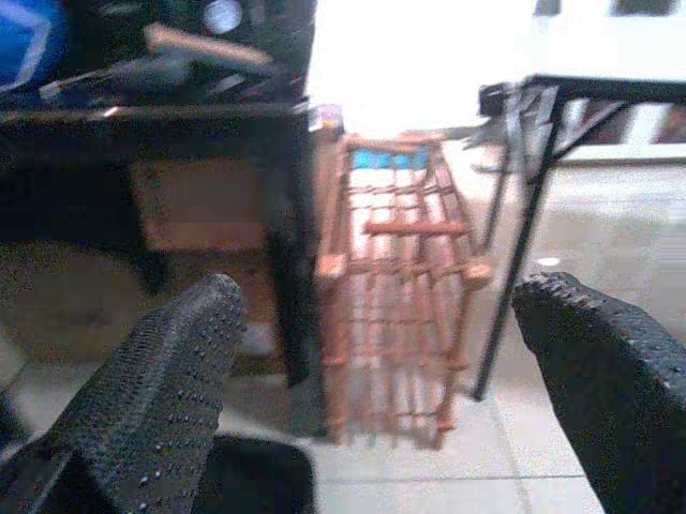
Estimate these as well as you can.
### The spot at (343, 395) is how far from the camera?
Maybe 32.3 in.

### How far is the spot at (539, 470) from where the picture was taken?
Estimated at 33.3 in.

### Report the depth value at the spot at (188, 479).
2.8 in.

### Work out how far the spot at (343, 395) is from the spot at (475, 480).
Somewhere around 11.9 in.

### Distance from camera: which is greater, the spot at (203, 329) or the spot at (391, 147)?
The spot at (391, 147) lies farther out.

